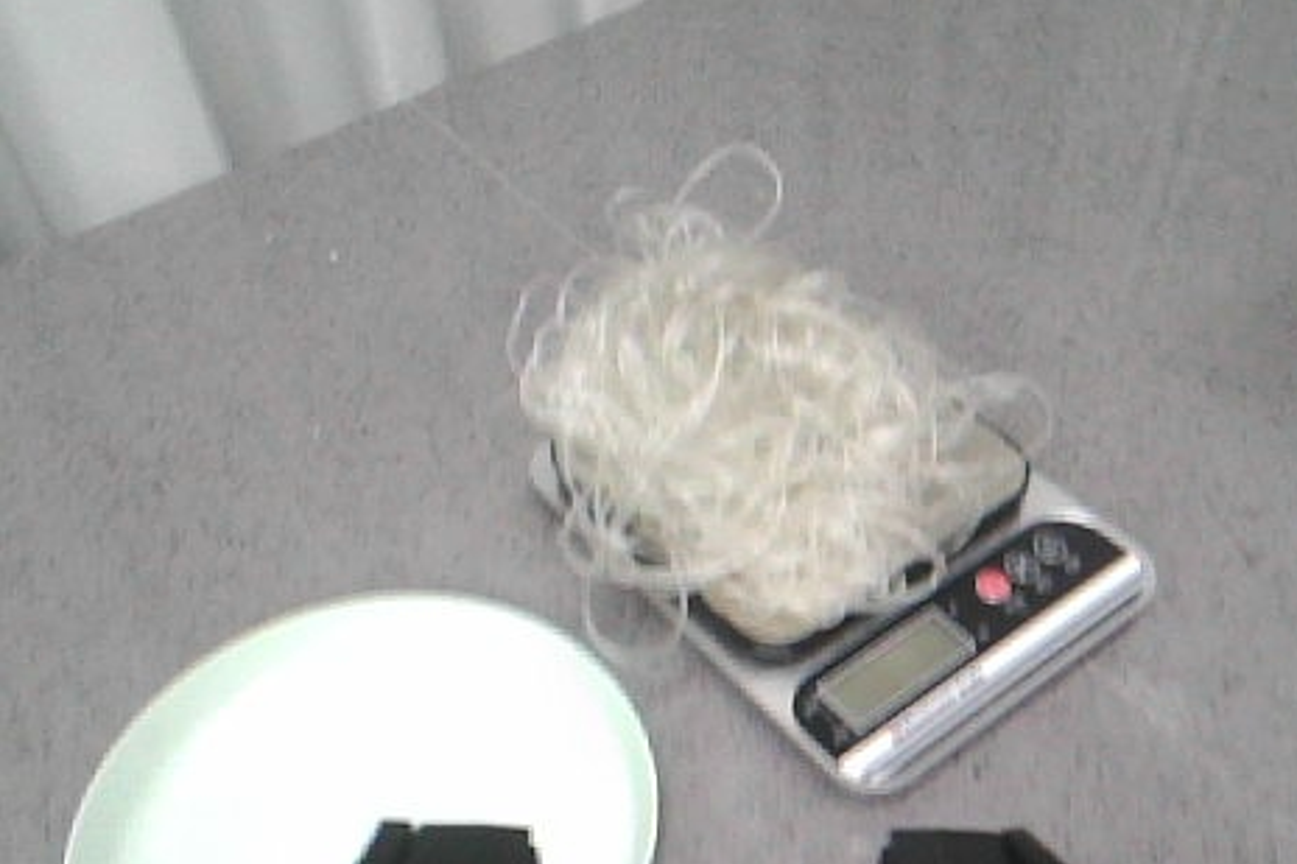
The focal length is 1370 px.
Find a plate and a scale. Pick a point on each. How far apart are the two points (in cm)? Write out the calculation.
Plate: at (353, 717), depth ≈ 47.3 cm
Scale: at (887, 692), depth ≈ 45.4 cm
Gap across the image ≈ 18.2 cm
Depth gap = 47.3 - 45.4 = 1.9 cm
Distance = sqrt(gap across the image^2 + depth gap^2) = sqrt(18.2^2 + 1.9^2) = 18.3 cm
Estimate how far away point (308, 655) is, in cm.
48.4
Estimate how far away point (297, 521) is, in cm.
54.1
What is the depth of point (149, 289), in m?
0.642
